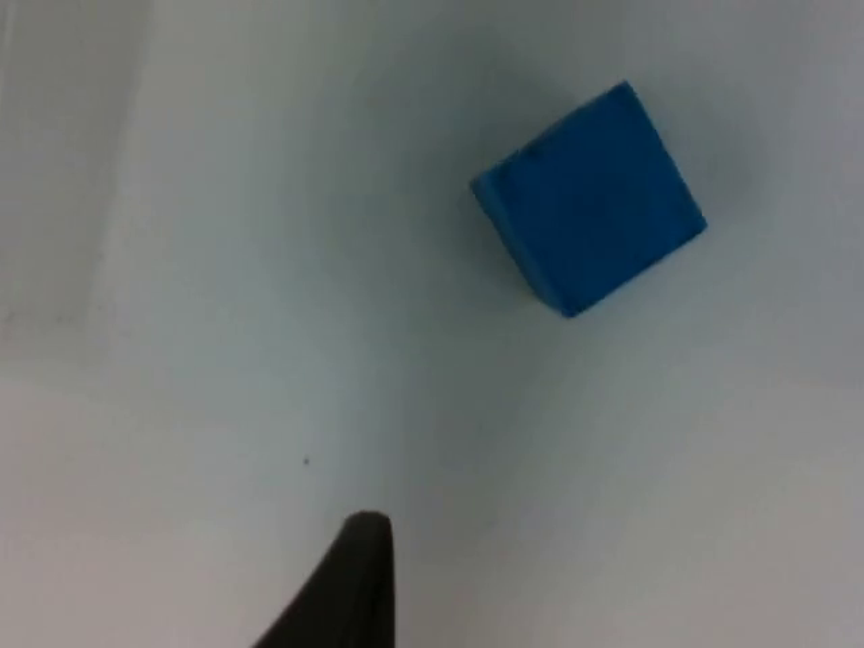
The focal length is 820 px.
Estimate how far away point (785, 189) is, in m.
0.291
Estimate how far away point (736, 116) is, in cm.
28.6
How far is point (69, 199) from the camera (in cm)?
27.4
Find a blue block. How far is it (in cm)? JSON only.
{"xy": [591, 197], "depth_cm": 23.6}
